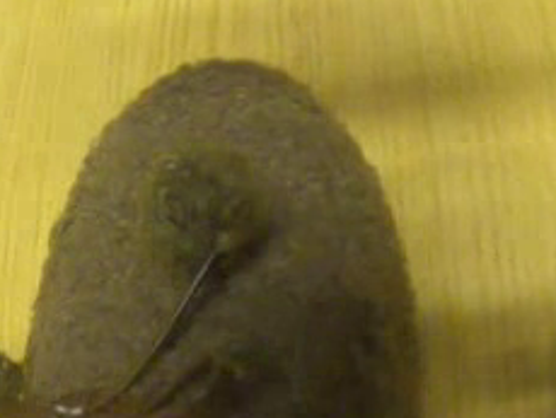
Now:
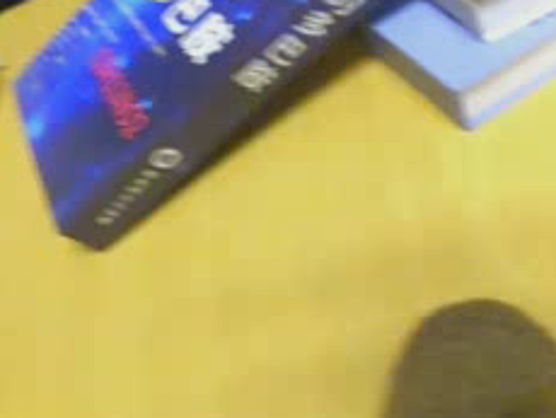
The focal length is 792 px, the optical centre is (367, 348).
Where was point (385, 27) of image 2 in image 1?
out of view
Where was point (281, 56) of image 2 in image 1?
out of view
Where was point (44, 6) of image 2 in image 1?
out of view
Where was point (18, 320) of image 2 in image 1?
out of view
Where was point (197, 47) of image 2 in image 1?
out of view
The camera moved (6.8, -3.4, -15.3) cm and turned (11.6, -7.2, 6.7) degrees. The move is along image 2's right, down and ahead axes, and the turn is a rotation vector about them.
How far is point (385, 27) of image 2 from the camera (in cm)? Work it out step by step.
Match in image 1: out of view, so can't triangulate
Estimated depth ≈ 39.1 cm
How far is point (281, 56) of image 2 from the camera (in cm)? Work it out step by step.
Match in image 1: out of view, so can't triangulate
Estimated depth ≈ 37.5 cm
